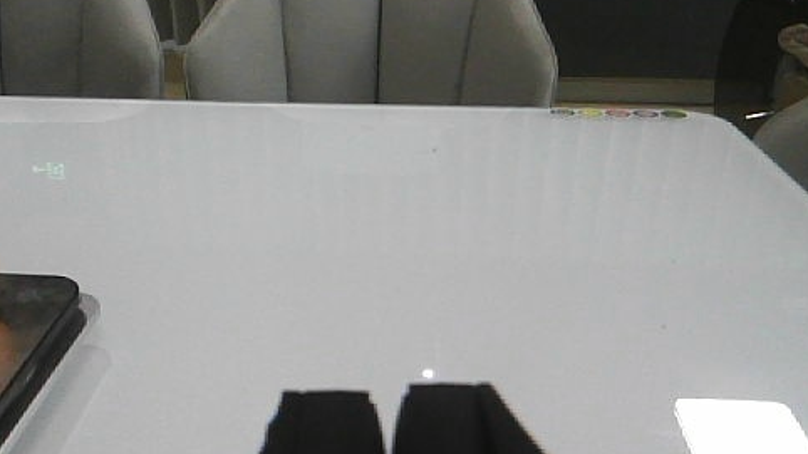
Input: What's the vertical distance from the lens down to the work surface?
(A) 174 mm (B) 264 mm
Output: (B)
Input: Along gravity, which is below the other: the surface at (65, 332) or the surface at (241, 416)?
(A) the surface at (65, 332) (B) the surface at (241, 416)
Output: (B)
